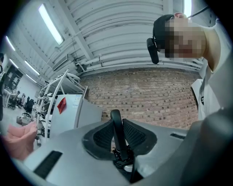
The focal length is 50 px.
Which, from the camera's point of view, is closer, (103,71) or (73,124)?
(73,124)

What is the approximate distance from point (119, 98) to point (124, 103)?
0.146 m

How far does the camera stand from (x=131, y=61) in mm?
1146

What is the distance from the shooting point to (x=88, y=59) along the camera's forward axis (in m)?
1.318

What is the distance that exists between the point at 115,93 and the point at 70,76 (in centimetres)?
98.0

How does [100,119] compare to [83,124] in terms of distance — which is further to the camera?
[100,119]

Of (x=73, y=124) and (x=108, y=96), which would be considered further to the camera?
(x=108, y=96)

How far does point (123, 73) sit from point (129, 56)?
524 mm

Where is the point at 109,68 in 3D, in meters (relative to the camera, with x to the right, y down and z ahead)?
(-0.197, -0.672, 1.503)

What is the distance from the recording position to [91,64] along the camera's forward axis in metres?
1.458

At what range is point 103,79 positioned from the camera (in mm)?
1387

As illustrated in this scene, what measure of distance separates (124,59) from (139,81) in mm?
607

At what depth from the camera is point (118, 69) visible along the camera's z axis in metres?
1.429

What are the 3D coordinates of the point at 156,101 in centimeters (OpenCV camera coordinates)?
(72.0, 16.3, 85.4)

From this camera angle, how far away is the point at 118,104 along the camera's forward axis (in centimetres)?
99.1

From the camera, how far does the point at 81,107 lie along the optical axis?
47.6cm

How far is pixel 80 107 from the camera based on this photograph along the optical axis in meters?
0.445
